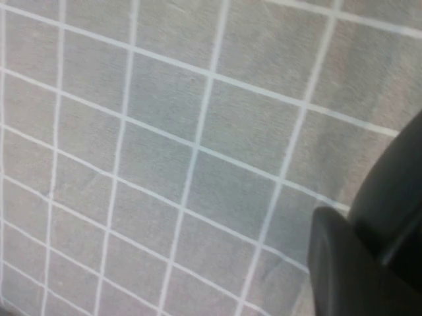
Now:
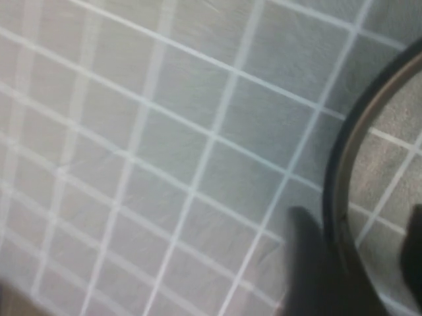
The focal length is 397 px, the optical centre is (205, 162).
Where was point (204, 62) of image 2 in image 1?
[176, 68]
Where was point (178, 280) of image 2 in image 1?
[180, 304]
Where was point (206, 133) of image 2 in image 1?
[188, 145]
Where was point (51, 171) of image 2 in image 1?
[40, 199]
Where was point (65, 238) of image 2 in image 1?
[63, 267]
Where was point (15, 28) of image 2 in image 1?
out of view
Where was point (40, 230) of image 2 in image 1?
[38, 260]
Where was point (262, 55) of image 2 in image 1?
[236, 54]
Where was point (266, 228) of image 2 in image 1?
[265, 243]
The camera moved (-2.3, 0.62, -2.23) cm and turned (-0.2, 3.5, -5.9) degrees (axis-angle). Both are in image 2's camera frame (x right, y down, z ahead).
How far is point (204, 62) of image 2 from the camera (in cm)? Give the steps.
Match in image 1: (176, 68)
Lens distortion: small
With the camera's turn undone = (176, 68) rotated by (0.2, -3.5, 5.9) degrees = (161, 62)
Shift in x = 161 - 204 = -43 px
Pixels from centre = 161 - 205 = -44 px
Depth = (focal length * move right - pixels from centre * move ahead) / shift = (397 * (-2.3) - (-44) * (-2.23)) / (-43) = (-913.1 - 98.12) / (-43) = -1011.22 / (-43) = 23.5 cm
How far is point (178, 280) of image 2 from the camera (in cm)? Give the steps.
Match in image 1: (180, 304)
Lens distortion: small
With the camera's turn undone = (180, 304) rotated by (0.2, -3.5, 5.9) degrees = (141, 299)
Shift in x = 141 - 178 = -37 px
Pixels from centre = 141 - 205 = -64 px
Depth = (focal length * move right - pixels from centre * move ahead) / shift = (397 * (-2.3) - (-64) * (-2.23)) / (-37) = (-913.1 - 142.72) / (-37) = -1055.82 / (-37) = 28.5 cm
